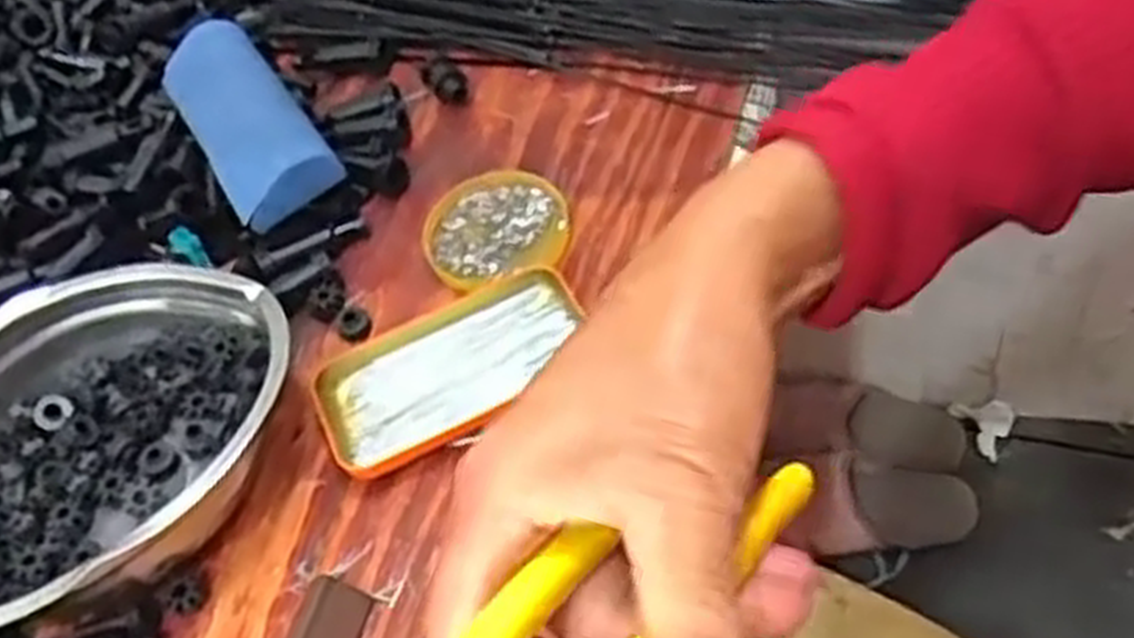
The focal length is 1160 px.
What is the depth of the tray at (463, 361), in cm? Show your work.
Edges: (324, 435), (582, 311)
Physical size ≈ 15.0 cm
Size in the image = √((582 - 324)² + (435 - 311)²) = 286 px
Depth = focal length · physical size / size in the image = 1160 · 15.0 / 286 = 60.8 cm
